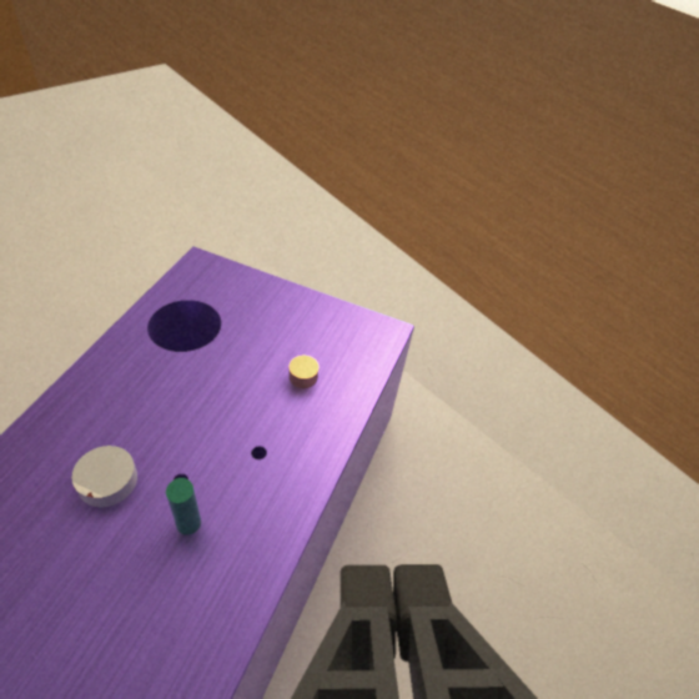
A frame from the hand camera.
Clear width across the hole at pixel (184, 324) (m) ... 0.03 m
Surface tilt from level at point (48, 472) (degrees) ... 0 degrees
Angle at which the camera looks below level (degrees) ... 48 degrees
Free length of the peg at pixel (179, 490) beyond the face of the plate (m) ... 0.02 m
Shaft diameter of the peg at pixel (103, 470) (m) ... 0.02 m
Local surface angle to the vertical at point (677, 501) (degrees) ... 90 degrees
